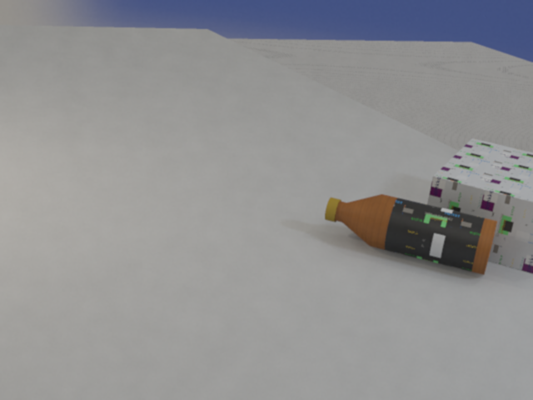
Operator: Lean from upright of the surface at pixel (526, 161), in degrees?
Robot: 90°.
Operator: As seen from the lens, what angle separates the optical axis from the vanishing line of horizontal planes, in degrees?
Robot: 21°.
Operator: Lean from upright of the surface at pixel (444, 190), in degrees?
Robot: 0°.
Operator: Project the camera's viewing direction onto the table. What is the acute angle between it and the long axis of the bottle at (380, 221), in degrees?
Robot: 73°.
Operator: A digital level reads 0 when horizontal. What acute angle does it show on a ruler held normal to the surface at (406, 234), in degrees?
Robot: 7°.
